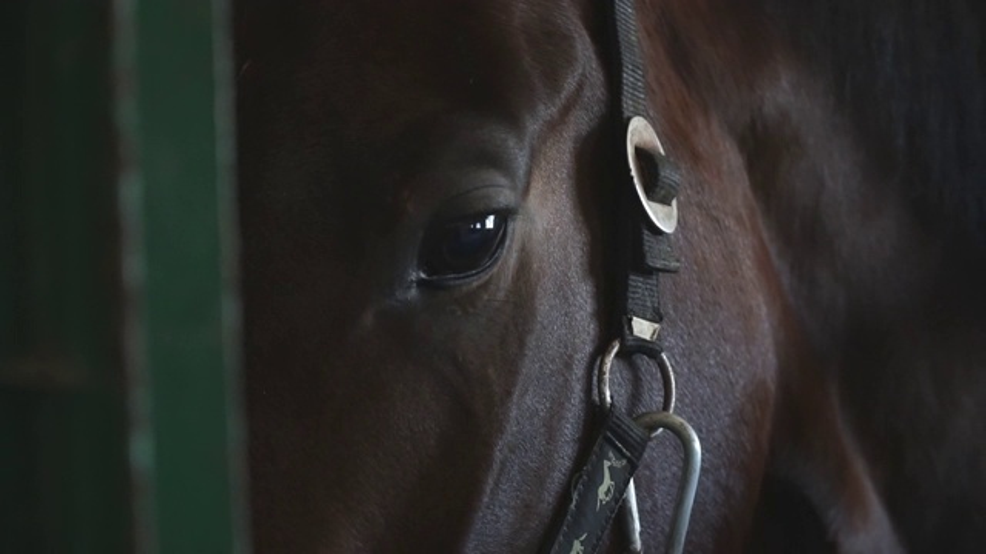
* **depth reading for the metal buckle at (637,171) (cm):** 93.6
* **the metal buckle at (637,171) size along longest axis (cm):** 5.4
